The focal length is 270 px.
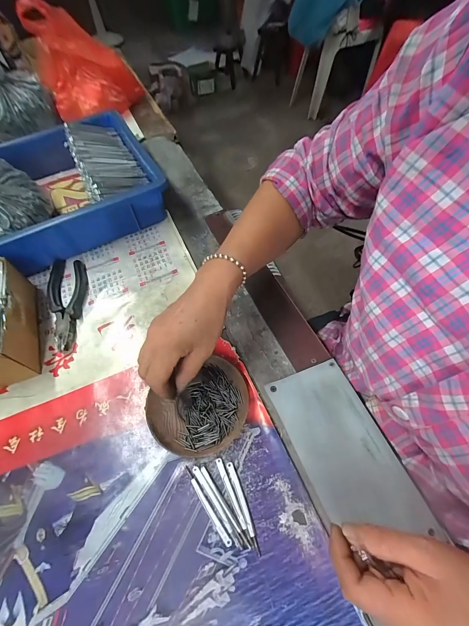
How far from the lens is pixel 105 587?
23.7cm

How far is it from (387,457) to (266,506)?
0.449ft

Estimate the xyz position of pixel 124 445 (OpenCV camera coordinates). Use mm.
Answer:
(-129, 156, 304)

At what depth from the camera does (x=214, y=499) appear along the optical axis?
27.3 cm

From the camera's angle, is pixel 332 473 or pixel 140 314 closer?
pixel 332 473

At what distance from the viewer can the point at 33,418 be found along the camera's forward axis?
0.320m

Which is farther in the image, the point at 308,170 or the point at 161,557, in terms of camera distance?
the point at 308,170

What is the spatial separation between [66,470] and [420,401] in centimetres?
36.4

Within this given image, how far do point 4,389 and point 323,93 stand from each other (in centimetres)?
240.1

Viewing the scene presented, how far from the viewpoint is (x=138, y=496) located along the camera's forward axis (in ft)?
0.907

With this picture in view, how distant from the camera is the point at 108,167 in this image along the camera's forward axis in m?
0.463

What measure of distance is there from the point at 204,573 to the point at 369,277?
0.318m

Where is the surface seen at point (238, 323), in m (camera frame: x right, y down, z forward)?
(0.004, 0.017, 0.389)

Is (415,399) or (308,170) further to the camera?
(308,170)

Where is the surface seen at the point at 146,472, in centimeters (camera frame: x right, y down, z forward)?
(-9.8, 17.8, 28.8)

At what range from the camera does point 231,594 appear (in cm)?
23.4

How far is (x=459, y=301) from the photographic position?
0.196 m

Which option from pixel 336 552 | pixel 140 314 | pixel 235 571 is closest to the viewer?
pixel 336 552

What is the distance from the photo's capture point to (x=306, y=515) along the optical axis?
0.867 feet

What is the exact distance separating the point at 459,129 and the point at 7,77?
796mm

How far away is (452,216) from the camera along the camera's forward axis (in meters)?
0.196

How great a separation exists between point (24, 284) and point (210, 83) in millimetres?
2492

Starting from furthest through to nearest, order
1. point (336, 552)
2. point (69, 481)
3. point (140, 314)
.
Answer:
point (140, 314) > point (69, 481) > point (336, 552)
